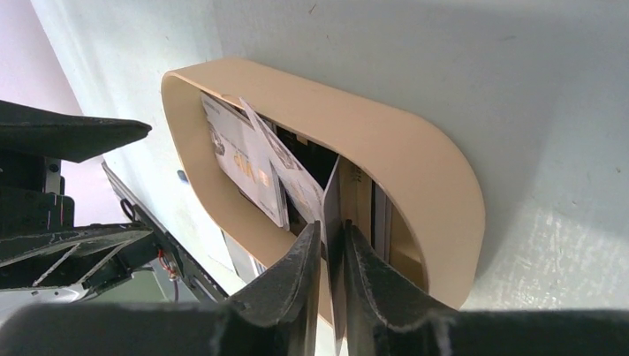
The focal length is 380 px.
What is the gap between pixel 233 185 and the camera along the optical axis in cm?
26.4

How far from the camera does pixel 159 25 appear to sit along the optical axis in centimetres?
29.8

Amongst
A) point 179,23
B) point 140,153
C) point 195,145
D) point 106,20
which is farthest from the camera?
point 140,153

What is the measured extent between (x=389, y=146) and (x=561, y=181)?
0.053 metres

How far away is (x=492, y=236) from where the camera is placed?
0.140 metres

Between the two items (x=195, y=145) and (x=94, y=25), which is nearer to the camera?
(x=195, y=145)

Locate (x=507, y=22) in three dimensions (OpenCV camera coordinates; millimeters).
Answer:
(54, -44, 105)

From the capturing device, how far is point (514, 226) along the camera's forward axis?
130mm

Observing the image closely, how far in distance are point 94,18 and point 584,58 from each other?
47.6 centimetres

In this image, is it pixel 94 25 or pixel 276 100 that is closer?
pixel 276 100

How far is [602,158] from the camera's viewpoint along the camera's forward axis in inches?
3.93

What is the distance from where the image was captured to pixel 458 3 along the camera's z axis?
114 mm

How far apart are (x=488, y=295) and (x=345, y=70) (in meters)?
0.112

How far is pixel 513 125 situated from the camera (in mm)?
116

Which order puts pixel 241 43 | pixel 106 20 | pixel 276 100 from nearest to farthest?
pixel 276 100 → pixel 241 43 → pixel 106 20

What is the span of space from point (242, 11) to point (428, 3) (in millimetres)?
116

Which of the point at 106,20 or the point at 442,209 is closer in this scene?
the point at 442,209

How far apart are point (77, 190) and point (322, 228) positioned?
954mm

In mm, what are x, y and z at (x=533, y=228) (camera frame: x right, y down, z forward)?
(75, 17, 125)

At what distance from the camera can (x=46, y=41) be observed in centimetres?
76.6

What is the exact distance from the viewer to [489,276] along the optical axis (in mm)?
149

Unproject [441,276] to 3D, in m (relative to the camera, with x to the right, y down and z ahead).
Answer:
(0.041, 0.032, 0.119)

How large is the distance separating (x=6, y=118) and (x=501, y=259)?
0.260 metres
